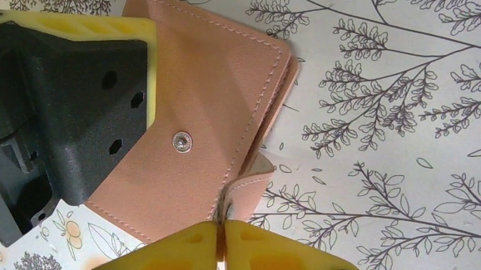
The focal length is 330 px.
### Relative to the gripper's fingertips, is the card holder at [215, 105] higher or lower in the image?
The card holder at [215, 105] is higher in the image.

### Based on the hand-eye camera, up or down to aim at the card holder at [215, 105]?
Looks like up.

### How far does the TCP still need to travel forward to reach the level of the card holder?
5.0 centimetres from the fingertips.

